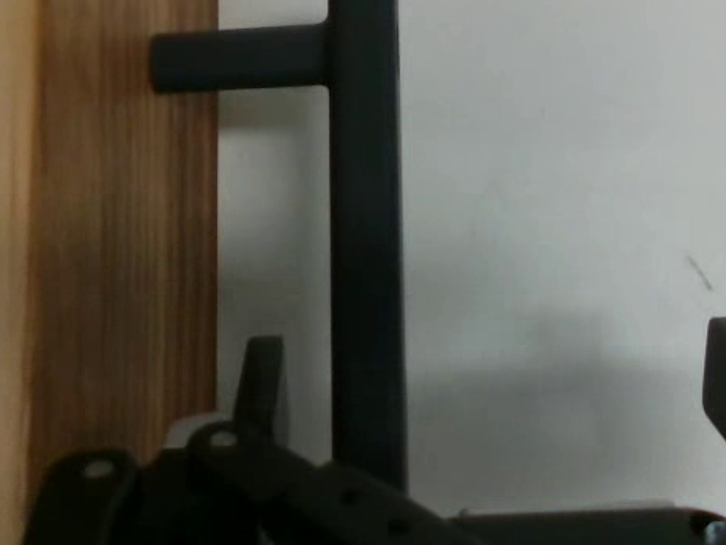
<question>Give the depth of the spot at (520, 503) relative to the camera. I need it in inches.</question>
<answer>9.6 in.</answer>
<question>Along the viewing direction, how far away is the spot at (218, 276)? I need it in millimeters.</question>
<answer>262 mm.</answer>
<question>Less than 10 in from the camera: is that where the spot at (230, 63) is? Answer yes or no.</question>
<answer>Yes.</answer>
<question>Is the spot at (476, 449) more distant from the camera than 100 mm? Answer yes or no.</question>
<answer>Yes.</answer>
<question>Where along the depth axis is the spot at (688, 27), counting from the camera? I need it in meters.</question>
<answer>0.251 m.</answer>
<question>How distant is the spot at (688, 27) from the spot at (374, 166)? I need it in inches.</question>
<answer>4.1 in.</answer>
